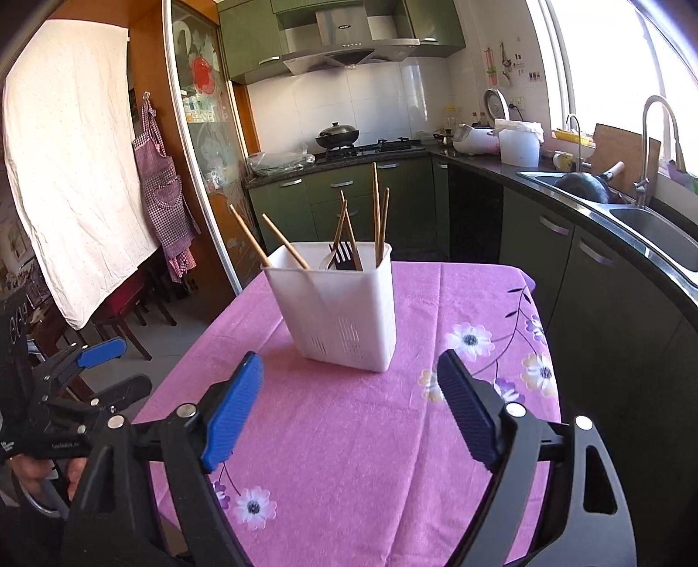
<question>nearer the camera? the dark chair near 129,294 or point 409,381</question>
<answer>point 409,381</answer>
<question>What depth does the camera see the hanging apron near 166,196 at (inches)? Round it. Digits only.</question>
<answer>43</answer>
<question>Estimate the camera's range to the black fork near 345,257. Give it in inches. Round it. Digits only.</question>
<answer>13</answer>
